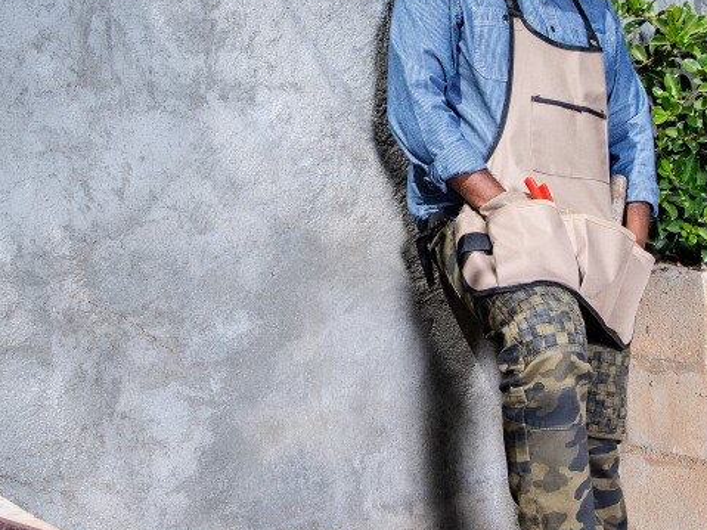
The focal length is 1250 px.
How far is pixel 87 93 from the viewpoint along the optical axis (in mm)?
2543

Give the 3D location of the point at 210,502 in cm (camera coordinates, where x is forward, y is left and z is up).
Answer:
(276, 31, -52)

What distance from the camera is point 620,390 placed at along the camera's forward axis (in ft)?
9.36

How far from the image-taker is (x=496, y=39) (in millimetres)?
2851

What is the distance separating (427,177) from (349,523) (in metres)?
0.85

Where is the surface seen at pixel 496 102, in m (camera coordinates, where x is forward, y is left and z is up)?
(2.81, -0.32, 0.37)

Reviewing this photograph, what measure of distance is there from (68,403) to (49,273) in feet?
0.87

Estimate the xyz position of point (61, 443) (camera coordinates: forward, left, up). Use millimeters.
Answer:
(2519, 585, -355)

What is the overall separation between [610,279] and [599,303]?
0.20ft

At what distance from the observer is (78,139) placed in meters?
2.53

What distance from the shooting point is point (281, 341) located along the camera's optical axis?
2.89 m

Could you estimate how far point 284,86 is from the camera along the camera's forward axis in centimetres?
288

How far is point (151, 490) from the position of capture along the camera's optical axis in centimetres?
265

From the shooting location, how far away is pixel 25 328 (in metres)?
2.46

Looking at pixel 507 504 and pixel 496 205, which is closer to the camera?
pixel 496 205

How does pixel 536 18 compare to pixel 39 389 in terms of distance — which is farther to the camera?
pixel 536 18

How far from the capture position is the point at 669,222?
11.2ft

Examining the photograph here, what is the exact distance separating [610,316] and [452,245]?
38 centimetres

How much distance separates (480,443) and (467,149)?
3.17 ft

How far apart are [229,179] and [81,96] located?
1.31ft

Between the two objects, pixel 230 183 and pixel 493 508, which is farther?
pixel 493 508
